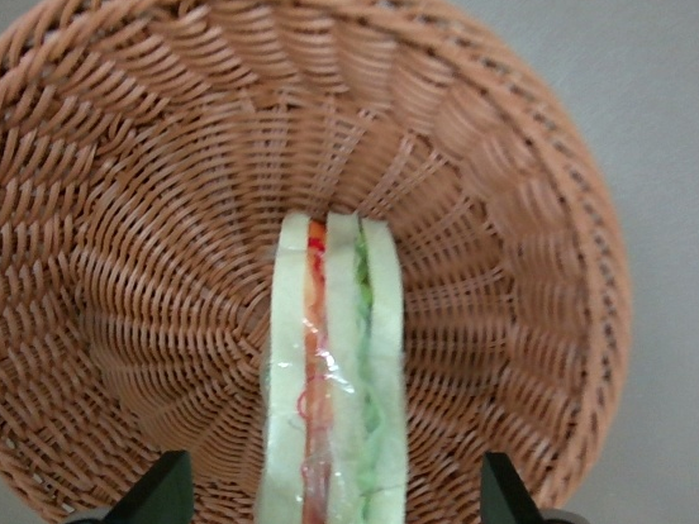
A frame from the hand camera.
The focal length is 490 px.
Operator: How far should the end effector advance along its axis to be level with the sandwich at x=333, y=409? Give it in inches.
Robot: 0.3 in.
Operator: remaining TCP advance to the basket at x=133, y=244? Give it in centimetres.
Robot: 8.3 cm.
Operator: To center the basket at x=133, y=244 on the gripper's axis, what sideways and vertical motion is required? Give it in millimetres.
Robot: Left by 104 mm, then up by 67 mm.
